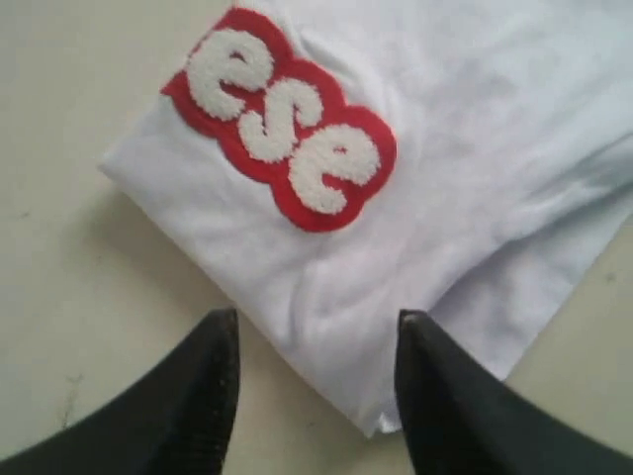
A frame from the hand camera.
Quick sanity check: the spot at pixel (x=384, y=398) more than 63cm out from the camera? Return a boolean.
false
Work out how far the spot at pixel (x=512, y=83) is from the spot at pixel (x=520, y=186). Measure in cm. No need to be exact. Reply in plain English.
The spot at pixel (x=520, y=186) lies at a distance from the spot at pixel (x=512, y=83) of about 6cm.
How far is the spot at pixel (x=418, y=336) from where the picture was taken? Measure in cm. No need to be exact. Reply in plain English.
The camera sees the spot at pixel (x=418, y=336) at a depth of 10cm.
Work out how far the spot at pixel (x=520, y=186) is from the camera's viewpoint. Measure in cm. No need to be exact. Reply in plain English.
The camera is separated from the spot at pixel (x=520, y=186) by 26cm.
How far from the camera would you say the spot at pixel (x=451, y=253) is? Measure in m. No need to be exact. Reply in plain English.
In this image, the depth of the spot at pixel (x=451, y=253) is roughly 0.25m.
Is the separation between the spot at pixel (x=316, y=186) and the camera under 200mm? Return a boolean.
false
